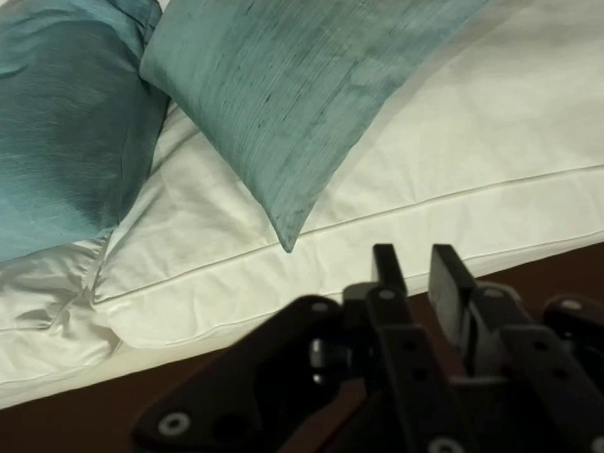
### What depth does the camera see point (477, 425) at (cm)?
8.2

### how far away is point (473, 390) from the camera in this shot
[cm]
9.1

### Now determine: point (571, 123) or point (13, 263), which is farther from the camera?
point (13, 263)

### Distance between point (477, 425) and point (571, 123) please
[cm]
54.9

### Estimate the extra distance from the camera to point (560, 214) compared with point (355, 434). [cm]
49.1

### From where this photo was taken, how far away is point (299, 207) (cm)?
54.4

